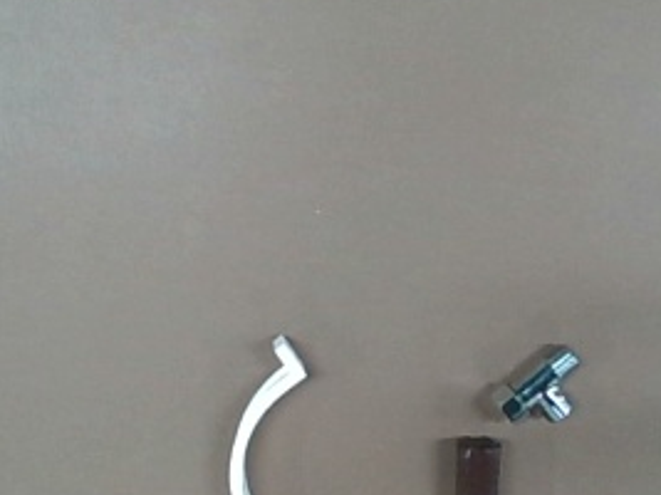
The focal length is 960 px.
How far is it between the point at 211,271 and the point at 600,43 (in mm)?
285

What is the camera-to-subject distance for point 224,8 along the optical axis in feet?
1.97

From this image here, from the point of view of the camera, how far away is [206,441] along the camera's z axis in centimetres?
62.3

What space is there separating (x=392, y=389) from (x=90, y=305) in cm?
19.9

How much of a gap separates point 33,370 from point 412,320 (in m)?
0.24

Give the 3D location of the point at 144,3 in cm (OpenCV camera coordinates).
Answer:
(-11.2, -14.8, 60.0)

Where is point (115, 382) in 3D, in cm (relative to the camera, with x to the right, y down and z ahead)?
(-13.6, 8.7, 62.0)

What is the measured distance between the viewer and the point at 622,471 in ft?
2.05

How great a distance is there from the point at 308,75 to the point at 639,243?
238 mm

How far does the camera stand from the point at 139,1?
600 mm

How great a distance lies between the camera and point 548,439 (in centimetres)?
62.3

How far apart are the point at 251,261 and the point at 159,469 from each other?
5.83 inches

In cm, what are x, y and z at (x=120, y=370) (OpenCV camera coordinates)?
(-13.3, 7.9, 61.9)

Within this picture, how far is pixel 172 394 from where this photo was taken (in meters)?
0.62

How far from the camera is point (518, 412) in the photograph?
60.4cm

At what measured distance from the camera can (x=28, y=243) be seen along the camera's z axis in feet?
2.01

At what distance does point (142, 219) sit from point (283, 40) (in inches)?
5.56

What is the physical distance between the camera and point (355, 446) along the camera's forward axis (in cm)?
62.4
